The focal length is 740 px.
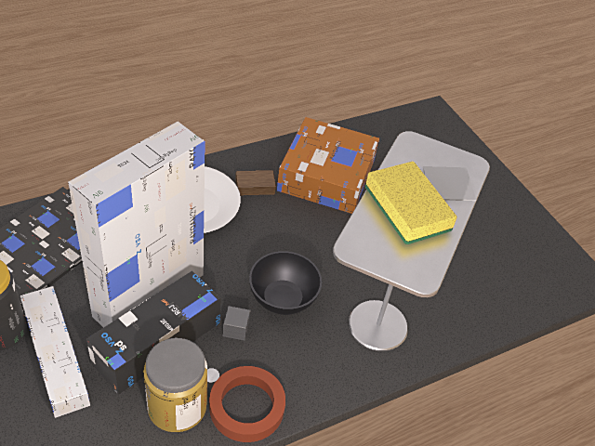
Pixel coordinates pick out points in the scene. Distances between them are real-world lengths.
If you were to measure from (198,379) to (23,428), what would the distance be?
10.57 inches

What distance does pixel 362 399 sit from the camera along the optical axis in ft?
3.65

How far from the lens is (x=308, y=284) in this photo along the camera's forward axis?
122.8cm

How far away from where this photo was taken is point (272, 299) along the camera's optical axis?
1.22m

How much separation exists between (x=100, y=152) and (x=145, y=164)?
5.736ft

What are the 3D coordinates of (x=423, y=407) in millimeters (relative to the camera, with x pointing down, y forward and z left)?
(521, 2086, -356)

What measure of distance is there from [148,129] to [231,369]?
1805mm

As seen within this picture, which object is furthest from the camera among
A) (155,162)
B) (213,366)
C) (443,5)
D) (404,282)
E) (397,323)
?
(443,5)

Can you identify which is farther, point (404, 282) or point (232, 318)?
point (232, 318)

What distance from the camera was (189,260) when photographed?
1175 millimetres

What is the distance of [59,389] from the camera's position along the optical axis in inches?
40.65

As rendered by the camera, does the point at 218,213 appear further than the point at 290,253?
Yes

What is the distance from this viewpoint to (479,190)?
3.355ft

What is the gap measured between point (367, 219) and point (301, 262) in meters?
0.29

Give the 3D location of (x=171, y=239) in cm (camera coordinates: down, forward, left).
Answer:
(2.4, 109.9, 18.7)

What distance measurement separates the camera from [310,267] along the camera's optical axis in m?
1.22

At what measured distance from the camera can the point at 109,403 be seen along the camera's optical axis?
1067mm

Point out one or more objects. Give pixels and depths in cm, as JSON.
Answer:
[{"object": "sponge", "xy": [410, 203], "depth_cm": 95.2}, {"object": "box", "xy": [55, 352], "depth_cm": 107.1}]
